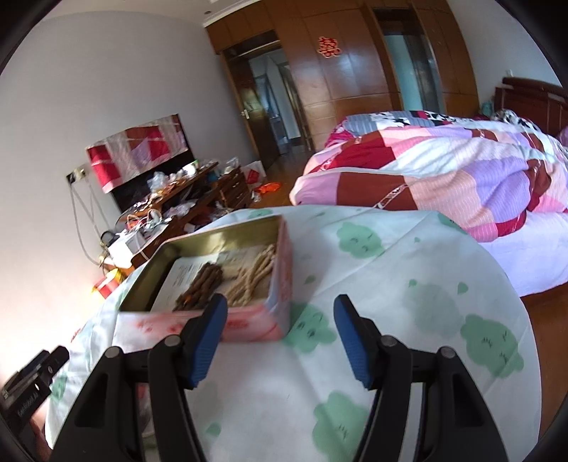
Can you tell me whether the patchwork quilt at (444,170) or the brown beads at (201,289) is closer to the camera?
The brown beads.
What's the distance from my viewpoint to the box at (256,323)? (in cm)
16.4 centimetres.
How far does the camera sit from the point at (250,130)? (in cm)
286.9 centimetres.
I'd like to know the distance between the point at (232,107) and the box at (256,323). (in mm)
3171 millimetres.
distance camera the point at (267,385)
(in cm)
14.2 centimetres.
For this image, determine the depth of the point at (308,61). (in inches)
82.1 inches.
